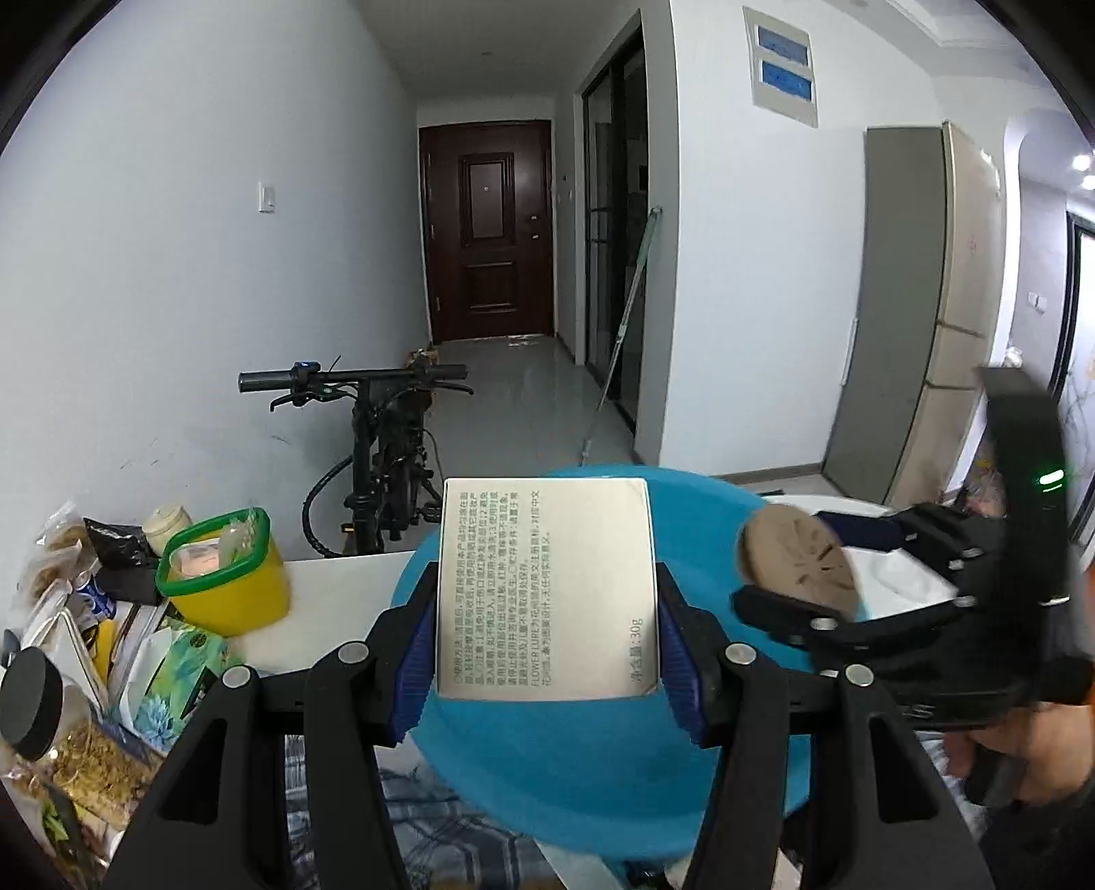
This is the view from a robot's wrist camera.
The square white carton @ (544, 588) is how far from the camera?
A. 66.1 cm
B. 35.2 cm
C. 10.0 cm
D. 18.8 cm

C

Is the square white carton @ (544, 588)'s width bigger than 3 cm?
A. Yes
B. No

A

